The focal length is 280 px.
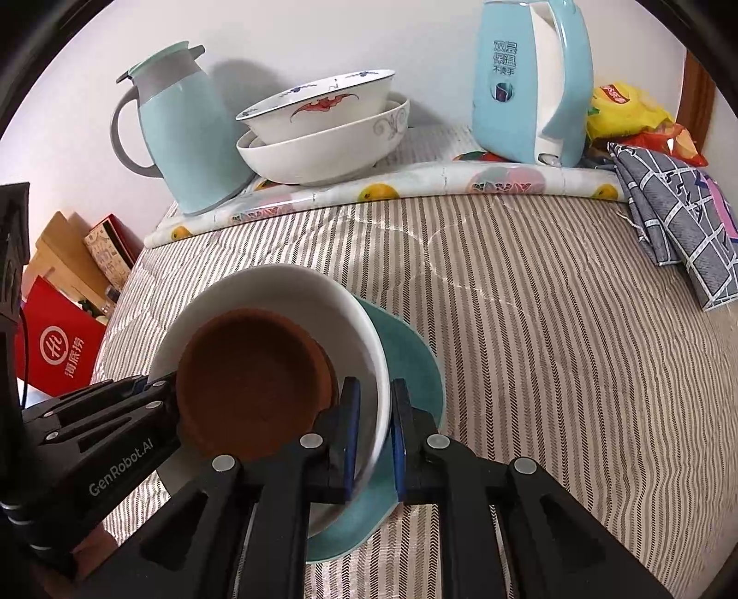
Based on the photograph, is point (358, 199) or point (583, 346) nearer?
point (583, 346)

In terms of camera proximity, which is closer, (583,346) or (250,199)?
(583,346)

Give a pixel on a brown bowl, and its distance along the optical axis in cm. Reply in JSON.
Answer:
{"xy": [254, 378], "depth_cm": 11.8}

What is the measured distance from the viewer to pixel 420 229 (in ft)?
0.76

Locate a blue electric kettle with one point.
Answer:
(531, 83)

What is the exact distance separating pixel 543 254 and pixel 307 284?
186mm

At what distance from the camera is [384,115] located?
0.20m

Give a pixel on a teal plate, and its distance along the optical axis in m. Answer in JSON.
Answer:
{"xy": [411, 364], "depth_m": 0.128}

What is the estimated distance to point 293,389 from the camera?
0.12 meters

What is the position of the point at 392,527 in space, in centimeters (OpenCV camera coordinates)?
(0.9, 11.8, 12.4)

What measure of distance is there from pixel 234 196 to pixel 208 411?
0.32m

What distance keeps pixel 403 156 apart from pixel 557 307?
24.3 cm

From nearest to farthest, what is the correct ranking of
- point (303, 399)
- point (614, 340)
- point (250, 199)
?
point (303, 399), point (614, 340), point (250, 199)

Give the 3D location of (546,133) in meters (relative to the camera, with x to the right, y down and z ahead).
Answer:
(0.169, -0.178, 0.199)

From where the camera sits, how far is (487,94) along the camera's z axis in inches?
8.61

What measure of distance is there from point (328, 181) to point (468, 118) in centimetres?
26.0

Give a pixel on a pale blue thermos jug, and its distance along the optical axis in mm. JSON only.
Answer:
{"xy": [185, 134], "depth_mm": 227}

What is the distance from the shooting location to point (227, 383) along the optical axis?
0.374ft

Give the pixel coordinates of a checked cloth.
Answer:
(678, 221)

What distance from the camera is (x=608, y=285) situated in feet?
0.57

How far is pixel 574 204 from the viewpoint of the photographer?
0.22 meters

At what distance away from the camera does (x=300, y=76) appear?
0.28 meters
